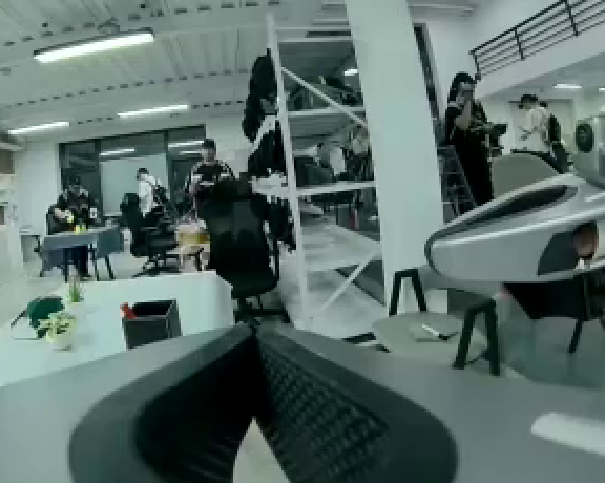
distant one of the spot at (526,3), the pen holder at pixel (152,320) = The spot at (526,3).
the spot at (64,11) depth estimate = 182 cm.
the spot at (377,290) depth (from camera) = 230 cm.
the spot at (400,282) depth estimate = 144 cm.
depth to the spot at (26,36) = 195 cm.
